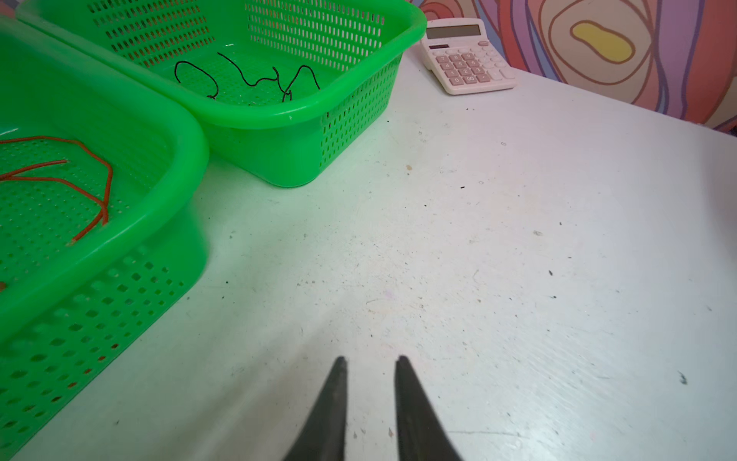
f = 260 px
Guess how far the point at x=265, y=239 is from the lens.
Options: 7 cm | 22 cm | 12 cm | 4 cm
22 cm
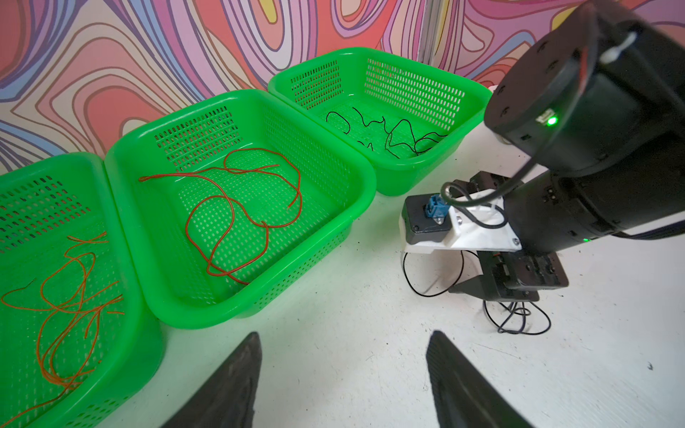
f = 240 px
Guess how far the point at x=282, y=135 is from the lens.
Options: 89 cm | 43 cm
43 cm
